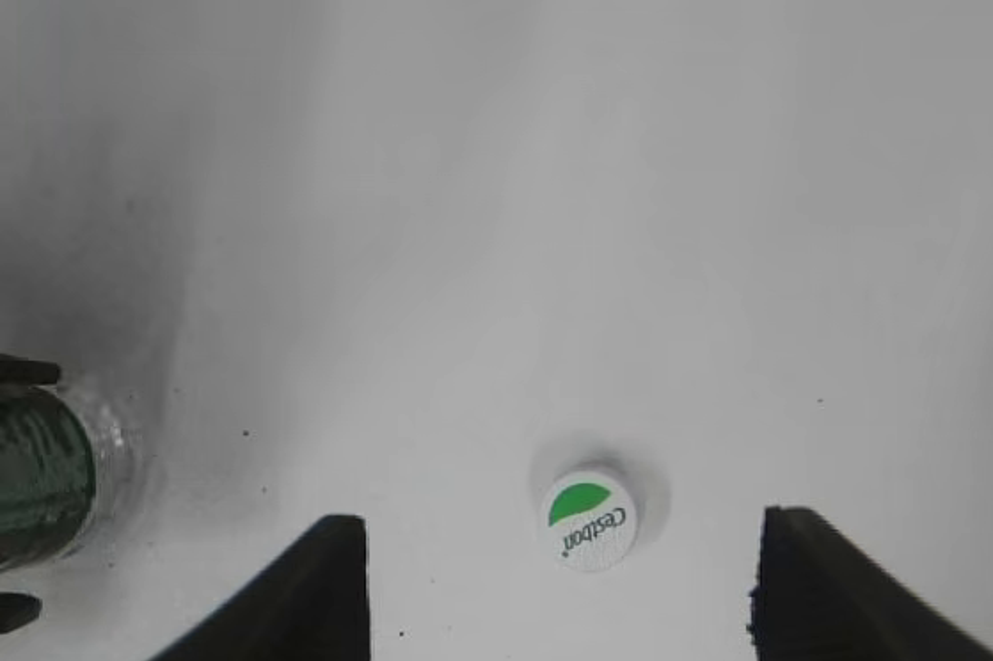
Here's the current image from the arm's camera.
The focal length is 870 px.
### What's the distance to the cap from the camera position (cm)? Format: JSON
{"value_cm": 27.6}

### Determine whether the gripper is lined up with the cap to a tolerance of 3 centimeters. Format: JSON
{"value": false}

